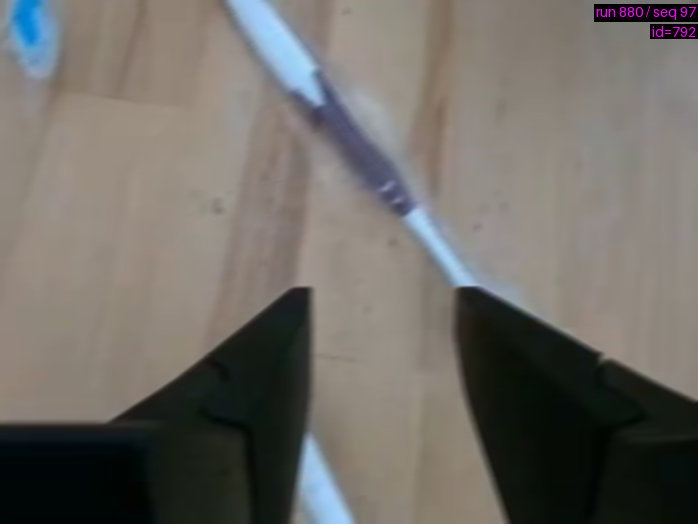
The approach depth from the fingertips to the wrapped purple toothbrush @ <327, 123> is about 11 centimeters.
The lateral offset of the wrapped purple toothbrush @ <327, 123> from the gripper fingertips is 1 centimeter to the left.
